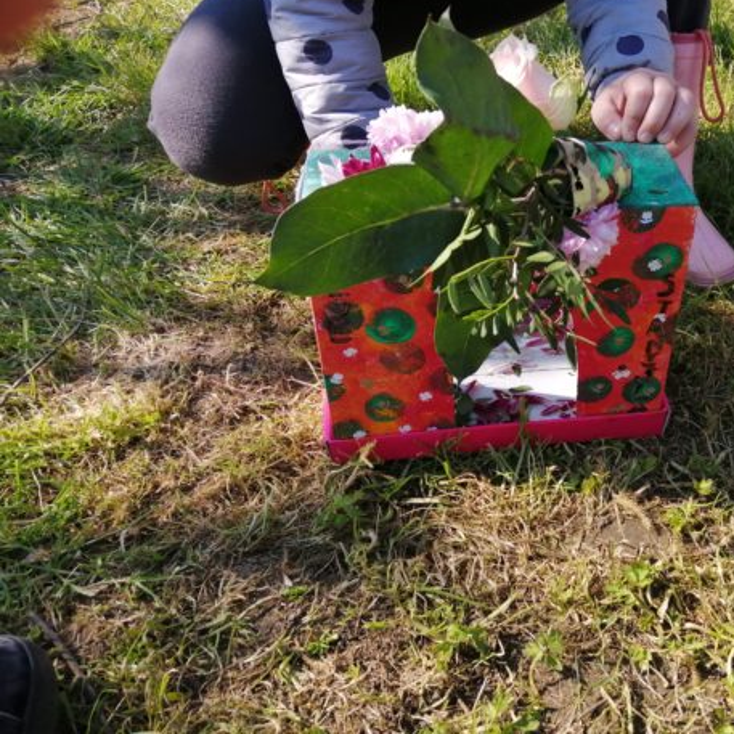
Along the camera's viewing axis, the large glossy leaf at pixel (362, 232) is 76.9 cm out.
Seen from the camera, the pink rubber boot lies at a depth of 115.2 cm.
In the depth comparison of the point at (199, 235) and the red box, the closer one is the red box.
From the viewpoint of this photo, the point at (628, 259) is 87.1 cm away.
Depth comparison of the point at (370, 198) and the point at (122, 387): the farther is the point at (122, 387).
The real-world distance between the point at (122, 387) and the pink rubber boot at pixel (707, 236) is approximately 51.6 cm.
